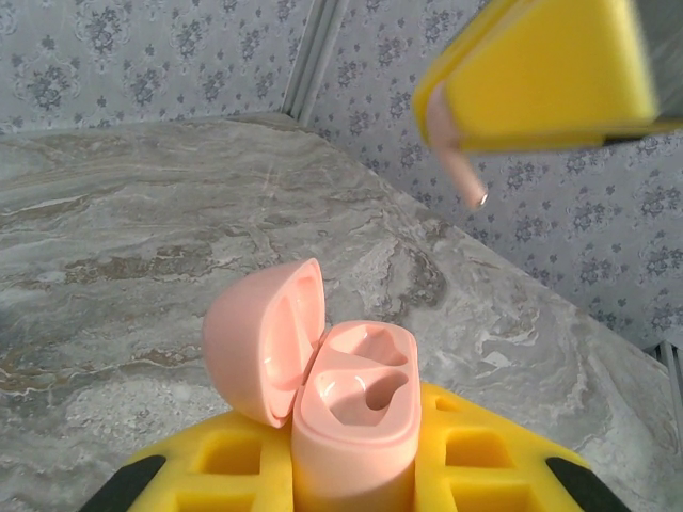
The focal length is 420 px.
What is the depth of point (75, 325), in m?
0.285
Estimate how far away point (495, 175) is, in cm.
66.8
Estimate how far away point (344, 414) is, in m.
0.072
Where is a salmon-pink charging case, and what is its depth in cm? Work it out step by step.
Position in the image: (345, 383)
Edge pixels: (215, 388), (418, 383)
Size in the image = √((418 − 215)² + (388 − 383)²) = 203 px
True size ≈ 3.5 cm
Distance = focal length × true size ÷ size in the image = 420 × 3.5 ÷ 203 = 7.2 cm
